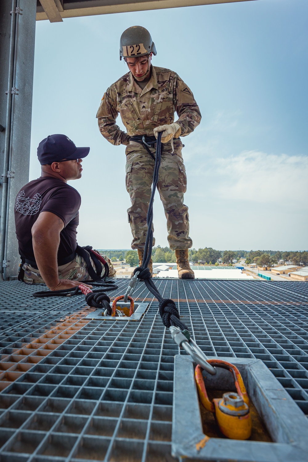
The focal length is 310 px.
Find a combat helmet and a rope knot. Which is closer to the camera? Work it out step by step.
Combat helmet: pixel (136, 43), depth ≈ 206.7 cm
Rope knot: pixel (168, 312), depth ≈ 83.4 cm
Depths: 83.4 < 206.7
Closer to the camera: rope knot
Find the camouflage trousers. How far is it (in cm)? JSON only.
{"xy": [165, 192], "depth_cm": 221.4}
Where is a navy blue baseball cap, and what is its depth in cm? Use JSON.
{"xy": [59, 149], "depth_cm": 168.9}
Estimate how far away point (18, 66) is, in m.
2.193
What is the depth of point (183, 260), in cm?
223.8
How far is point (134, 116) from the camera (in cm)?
231.0
